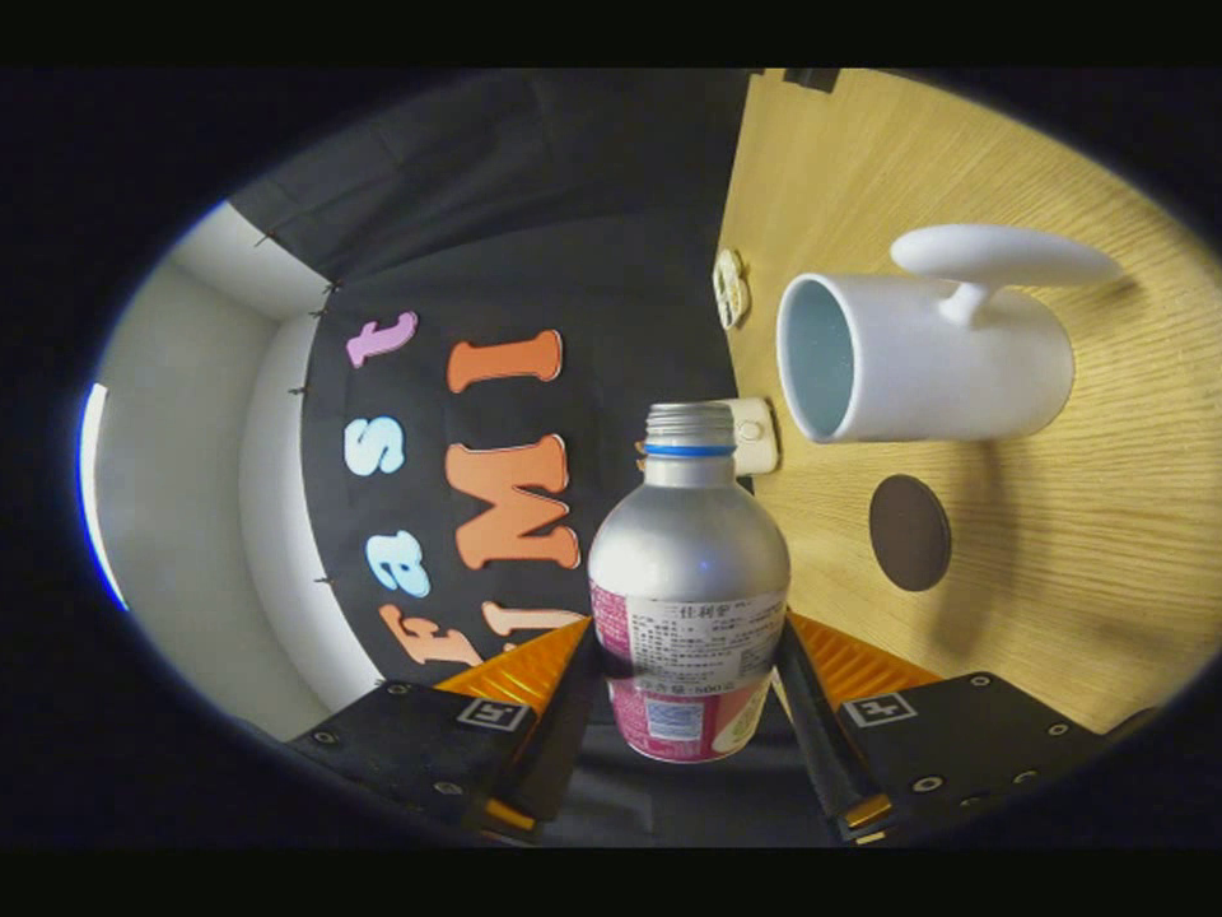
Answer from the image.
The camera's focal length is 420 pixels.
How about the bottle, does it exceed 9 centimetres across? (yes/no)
no

